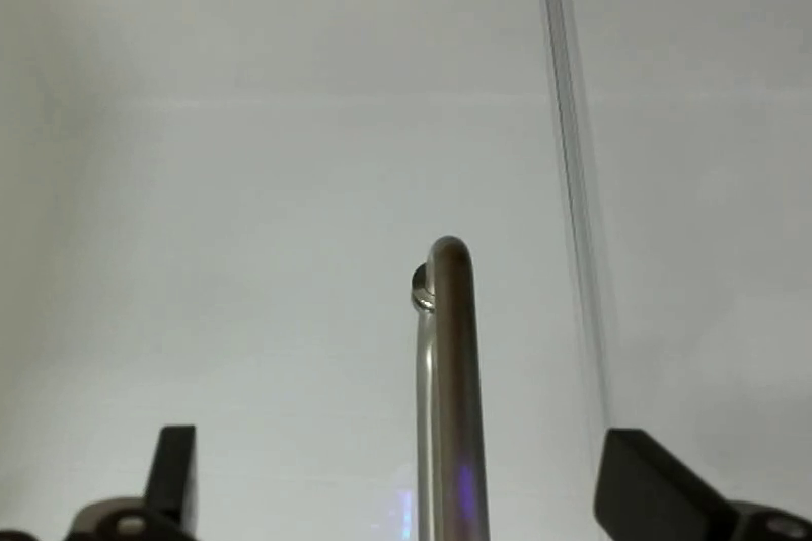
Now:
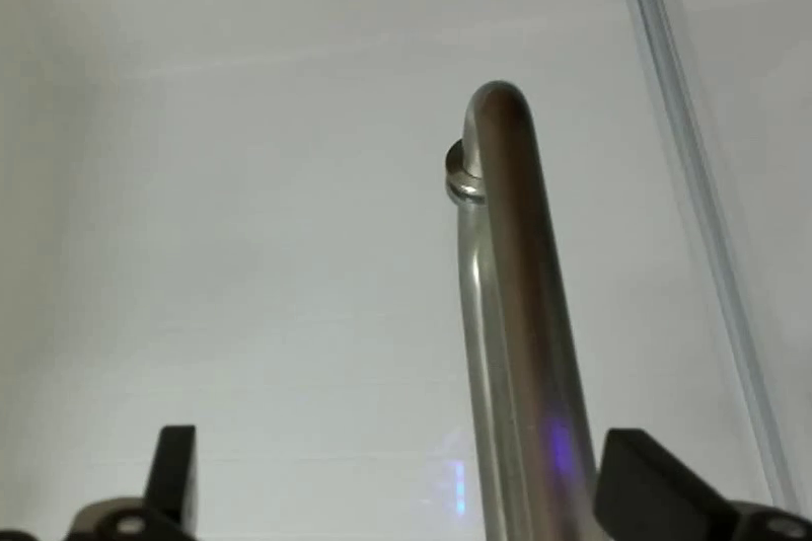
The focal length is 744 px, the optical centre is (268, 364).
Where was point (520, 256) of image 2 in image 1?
[454, 365]
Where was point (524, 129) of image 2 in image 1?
[466, 268]
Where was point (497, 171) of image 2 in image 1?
[444, 300]
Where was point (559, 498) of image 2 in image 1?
[464, 534]
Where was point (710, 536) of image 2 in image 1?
on the gripper
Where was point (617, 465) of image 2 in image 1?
on the gripper
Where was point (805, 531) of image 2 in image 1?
on the gripper
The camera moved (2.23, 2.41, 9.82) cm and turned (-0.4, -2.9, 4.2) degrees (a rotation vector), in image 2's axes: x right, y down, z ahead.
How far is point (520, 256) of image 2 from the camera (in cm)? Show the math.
Same point in image 1: (454, 365)
Lens distortion: small
Without the rotation = (454, 365) rotated by (0.4, 2.9, -4.2) degrees = (494, 345)
Disparity in y = 345 − 256 = 89 px
Pixels from centre = 345 − 364 = -19 px
Depth = (focal length × move down − pixels from centre × move ahead) / disparity = (744 × 2.41 − (-19) × 9.82) / 89 = (1793.04 − (-186.58)) / 89 = 1979.62 / 89 = 22.2 cm
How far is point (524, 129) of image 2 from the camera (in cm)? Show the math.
Same point in image 1: (466, 268)
Lens distortion: small
Without the rotation = (466, 268) rotated by (0.4, 2.9, -4.2) degrees = (499, 245)
Disparity in y = 245 − 129 = 116 px
Pixels from centre = 245 − 364 = -119 px
Depth = (focal length × move down − pixels from centre × move ahead) / disparity = (744 × 2.41 − (-119) × 9.82) / 116 = (1793.04 − (-1168.58)) / 116 = 2961.62 / 116 = 25.5 cm
